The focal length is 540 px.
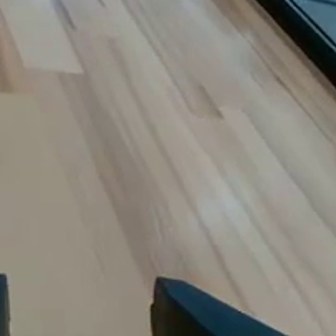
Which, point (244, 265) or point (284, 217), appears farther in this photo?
point (284, 217)

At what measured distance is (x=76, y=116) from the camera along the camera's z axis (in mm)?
311

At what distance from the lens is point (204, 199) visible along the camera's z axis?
31.4cm

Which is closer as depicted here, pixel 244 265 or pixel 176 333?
pixel 176 333

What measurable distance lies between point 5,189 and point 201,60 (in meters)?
0.23

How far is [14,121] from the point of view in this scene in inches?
11.07

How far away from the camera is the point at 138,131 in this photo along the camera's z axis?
330mm

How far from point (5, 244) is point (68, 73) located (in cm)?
14.9

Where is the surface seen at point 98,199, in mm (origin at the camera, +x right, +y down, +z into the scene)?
(-35, 16, 271)

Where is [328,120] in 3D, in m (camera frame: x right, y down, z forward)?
(0.121, -0.037, 0.465)

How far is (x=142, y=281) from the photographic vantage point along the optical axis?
24.7 cm

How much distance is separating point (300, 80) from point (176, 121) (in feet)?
0.58

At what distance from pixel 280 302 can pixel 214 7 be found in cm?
32.4

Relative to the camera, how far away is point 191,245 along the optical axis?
0.28 m

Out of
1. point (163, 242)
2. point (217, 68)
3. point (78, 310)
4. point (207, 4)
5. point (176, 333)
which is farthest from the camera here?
point (207, 4)

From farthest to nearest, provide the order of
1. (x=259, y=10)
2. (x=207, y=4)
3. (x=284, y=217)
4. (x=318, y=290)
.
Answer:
(x=259, y=10) → (x=207, y=4) → (x=284, y=217) → (x=318, y=290)

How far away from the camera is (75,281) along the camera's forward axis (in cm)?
22.8

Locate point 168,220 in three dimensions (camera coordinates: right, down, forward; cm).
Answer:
(-0.1, 2.8, 28.6)

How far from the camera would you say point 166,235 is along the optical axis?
0.28 metres

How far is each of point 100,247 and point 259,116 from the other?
0.20 m

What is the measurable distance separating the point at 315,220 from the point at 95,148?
143mm

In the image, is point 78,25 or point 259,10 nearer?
point 78,25

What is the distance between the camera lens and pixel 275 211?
339 mm
